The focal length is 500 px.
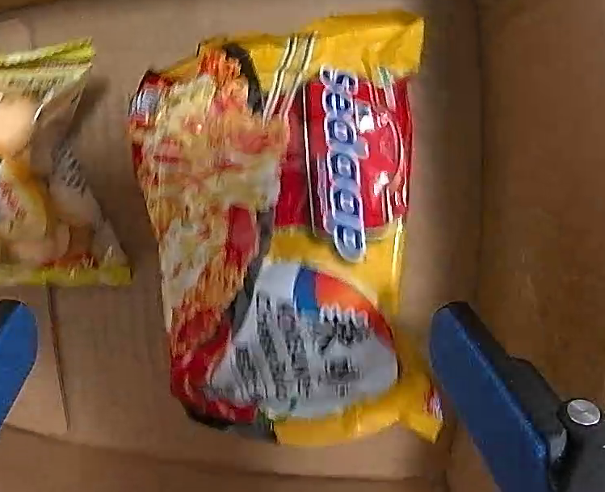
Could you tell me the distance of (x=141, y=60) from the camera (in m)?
0.178

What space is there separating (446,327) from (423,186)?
0.084m

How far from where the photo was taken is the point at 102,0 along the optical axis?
6.84 inches

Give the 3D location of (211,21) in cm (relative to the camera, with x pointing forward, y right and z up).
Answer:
(17.3, -3.3, 8.5)

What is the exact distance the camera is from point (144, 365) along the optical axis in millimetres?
214

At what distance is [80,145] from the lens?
18.7cm

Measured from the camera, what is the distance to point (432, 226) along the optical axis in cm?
18.9

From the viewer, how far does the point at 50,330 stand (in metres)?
0.213

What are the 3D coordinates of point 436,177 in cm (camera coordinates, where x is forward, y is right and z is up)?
(18.4, 5.1, 2.5)

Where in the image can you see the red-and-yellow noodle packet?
[291,215]

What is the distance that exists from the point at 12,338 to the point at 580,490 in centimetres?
11.2

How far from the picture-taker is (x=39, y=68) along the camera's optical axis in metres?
0.166

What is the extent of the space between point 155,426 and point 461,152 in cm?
18.3

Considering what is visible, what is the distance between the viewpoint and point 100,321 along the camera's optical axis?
8.24 inches
